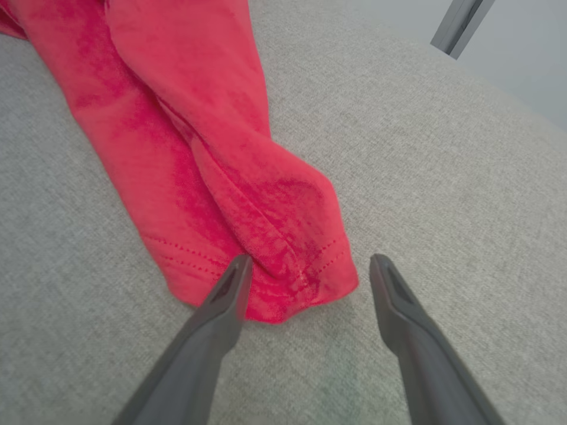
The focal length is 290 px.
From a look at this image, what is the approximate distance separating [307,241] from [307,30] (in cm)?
19.9

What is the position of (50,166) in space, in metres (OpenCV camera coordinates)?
(-0.102, -0.020, 0.135)

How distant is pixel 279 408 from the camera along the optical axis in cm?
9.4

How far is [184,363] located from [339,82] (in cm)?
19.2

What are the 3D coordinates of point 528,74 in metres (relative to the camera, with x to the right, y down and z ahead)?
(0.436, -0.248, 0.496)

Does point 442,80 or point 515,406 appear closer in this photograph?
point 515,406

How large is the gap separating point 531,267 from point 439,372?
124 millimetres

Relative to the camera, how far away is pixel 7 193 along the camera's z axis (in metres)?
0.13

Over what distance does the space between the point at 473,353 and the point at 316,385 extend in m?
0.07

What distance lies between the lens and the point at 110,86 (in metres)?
0.15

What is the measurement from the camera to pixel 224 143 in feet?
0.41

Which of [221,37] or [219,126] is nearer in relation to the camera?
[219,126]

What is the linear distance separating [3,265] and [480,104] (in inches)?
12.33

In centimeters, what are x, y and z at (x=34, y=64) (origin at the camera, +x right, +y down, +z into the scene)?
(-13.4, -8.0, 16.7)

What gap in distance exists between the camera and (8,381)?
91 millimetres

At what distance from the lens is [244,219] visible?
0.12 m

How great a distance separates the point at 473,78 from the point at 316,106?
0.638ft

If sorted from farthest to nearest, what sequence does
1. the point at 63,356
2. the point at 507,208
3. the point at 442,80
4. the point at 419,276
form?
the point at 442,80 > the point at 507,208 > the point at 419,276 > the point at 63,356

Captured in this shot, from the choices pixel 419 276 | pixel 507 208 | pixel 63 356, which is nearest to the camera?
pixel 63 356

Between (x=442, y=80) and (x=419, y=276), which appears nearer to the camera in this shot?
(x=419, y=276)

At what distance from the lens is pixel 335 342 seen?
10.7 centimetres

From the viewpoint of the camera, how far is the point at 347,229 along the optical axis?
0.13 metres

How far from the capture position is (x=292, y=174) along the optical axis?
0.11 m
